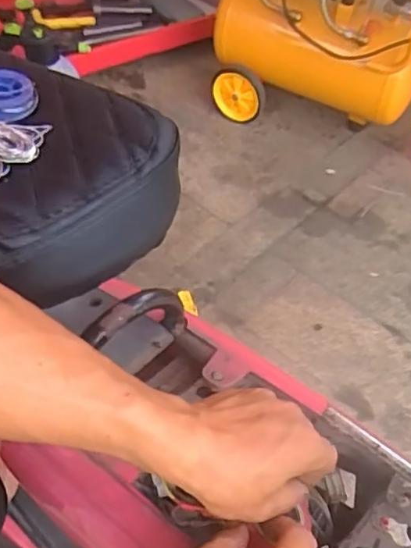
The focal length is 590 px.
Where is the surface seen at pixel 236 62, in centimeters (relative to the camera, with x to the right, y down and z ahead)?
(8.2, -53.6, 159.0)

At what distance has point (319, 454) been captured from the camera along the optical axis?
353mm

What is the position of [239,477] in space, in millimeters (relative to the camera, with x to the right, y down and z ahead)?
(19, 116, 329)

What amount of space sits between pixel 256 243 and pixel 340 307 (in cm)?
24.1

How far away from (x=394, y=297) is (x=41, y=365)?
1066mm

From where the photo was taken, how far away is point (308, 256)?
1.304 m

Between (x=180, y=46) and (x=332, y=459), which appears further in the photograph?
(x=180, y=46)

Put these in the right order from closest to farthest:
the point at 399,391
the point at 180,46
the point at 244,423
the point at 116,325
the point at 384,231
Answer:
the point at 244,423, the point at 116,325, the point at 399,391, the point at 384,231, the point at 180,46

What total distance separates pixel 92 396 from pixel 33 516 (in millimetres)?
386

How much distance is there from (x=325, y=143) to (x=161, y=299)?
3.944 feet

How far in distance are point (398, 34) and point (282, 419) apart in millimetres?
1253

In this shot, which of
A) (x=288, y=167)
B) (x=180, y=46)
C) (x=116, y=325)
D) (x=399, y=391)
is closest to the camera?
(x=116, y=325)

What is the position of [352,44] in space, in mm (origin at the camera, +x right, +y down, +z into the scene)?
(335, -518, 1394)

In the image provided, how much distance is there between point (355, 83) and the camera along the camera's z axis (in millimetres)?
1443

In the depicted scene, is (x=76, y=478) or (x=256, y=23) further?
(x=256, y=23)

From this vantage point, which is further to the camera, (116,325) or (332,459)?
(116,325)

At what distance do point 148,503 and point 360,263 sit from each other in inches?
38.54

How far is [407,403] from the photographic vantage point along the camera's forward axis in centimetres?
107.8

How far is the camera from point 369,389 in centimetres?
109.7

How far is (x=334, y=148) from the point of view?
61.62 inches

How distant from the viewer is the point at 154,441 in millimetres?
310

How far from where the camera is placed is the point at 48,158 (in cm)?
38.4

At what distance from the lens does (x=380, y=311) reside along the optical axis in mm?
1219
